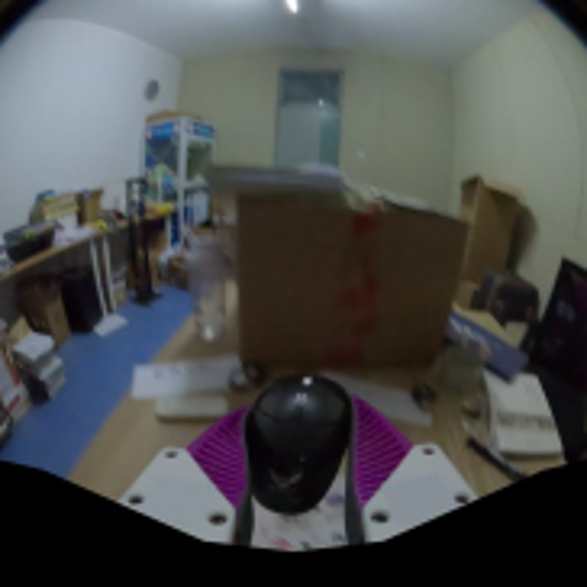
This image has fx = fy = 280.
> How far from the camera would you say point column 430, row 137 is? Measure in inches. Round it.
124
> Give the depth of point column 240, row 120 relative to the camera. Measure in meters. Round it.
3.51
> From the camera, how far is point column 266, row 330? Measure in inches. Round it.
20
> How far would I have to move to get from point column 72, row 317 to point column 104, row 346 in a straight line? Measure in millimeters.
473
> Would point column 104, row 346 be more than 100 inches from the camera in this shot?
No
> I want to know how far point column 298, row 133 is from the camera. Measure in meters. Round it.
3.48
